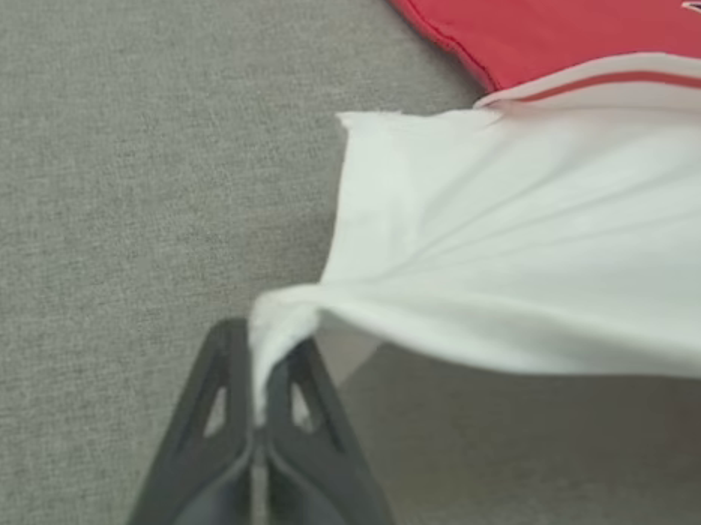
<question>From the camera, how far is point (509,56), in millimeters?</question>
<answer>Approx. 269 millimeters</answer>
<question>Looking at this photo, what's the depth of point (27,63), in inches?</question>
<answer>Approx. 10.1 inches</answer>
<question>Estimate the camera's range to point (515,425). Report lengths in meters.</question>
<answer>Approx. 0.187 meters</answer>
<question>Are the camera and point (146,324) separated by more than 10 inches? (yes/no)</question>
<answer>No</answer>
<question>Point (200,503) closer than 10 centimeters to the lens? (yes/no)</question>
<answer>Yes</answer>
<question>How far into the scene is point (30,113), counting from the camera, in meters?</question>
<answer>Approx. 0.237 meters</answer>
